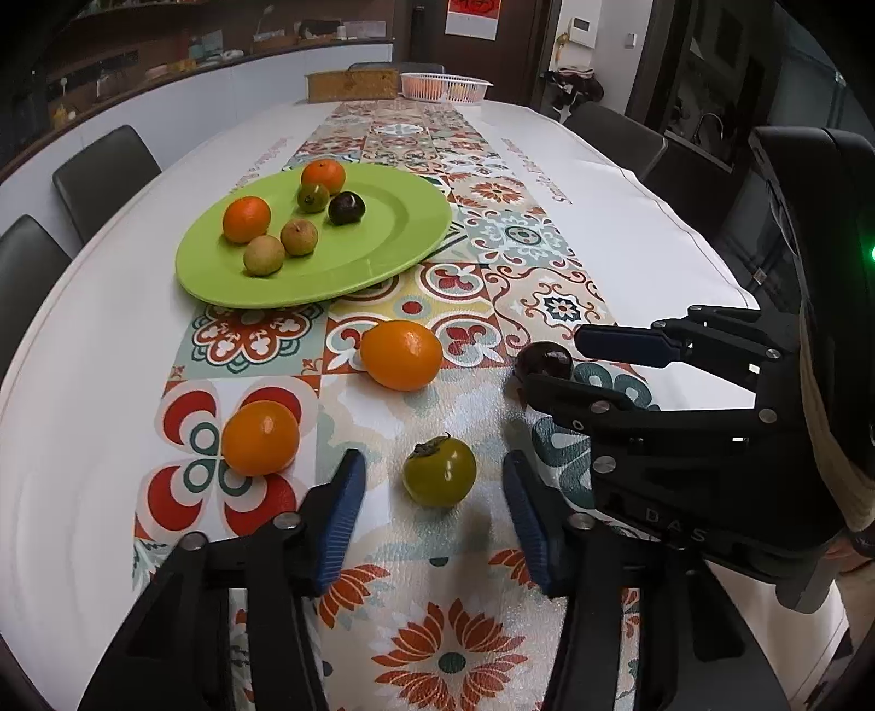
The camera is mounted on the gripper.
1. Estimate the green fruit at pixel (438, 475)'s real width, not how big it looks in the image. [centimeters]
2.8 cm
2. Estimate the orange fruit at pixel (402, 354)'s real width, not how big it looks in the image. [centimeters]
3.8 cm
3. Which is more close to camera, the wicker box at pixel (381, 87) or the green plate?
The green plate
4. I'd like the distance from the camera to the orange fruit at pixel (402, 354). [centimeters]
14.6 cm
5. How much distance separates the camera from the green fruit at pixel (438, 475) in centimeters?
11.7 cm
